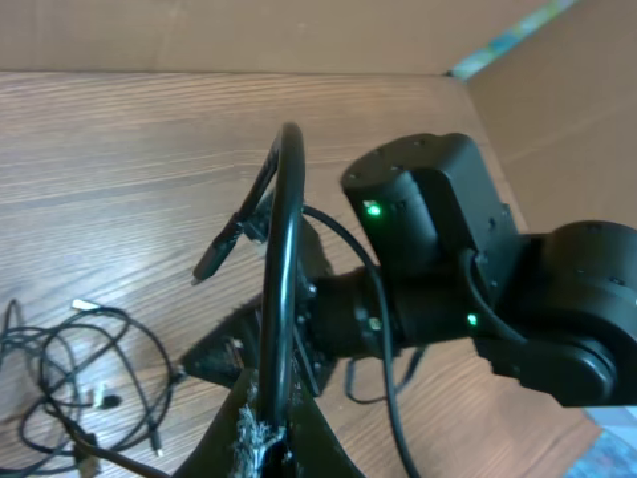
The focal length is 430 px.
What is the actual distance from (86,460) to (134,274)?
198 millimetres

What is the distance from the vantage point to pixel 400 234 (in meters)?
0.234

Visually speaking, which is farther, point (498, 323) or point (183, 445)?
point (183, 445)

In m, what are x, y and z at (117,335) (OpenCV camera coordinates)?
(-0.222, 0.106, 0.457)

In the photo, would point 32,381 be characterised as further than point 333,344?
Yes

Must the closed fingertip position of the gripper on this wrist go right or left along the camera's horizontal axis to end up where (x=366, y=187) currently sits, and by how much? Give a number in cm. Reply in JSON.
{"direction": "right", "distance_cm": 3.5}

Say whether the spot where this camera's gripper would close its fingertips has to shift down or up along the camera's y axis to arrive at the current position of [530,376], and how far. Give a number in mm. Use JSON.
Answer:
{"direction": "down", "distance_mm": 33}

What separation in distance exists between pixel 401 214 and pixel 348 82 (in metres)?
0.643

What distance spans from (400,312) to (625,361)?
105mm

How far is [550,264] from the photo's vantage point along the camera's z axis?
0.744ft

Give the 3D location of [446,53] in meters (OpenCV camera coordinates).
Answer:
(0.257, -0.376, 0.900)

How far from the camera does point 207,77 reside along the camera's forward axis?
63.1cm

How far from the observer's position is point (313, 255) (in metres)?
0.306

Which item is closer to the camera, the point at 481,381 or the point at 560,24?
the point at 481,381

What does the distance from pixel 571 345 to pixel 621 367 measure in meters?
0.024

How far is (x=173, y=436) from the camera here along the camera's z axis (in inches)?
18.10

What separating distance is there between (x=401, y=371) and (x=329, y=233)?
0.238m

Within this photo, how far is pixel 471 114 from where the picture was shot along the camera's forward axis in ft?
3.322

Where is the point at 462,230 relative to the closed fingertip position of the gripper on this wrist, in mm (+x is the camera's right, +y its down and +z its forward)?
(80, -38, 125)

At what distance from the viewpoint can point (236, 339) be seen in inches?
10.59

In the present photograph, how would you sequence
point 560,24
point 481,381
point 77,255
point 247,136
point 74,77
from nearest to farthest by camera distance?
point 77,255, point 74,77, point 247,136, point 481,381, point 560,24

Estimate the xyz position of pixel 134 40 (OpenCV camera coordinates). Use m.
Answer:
(-0.227, -0.246, 0.511)

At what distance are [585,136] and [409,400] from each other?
24.45 inches

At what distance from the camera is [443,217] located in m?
0.222

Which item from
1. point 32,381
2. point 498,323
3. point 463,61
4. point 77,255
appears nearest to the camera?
point 498,323

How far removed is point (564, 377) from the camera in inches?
8.14

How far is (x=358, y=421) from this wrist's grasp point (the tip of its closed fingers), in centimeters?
55.6
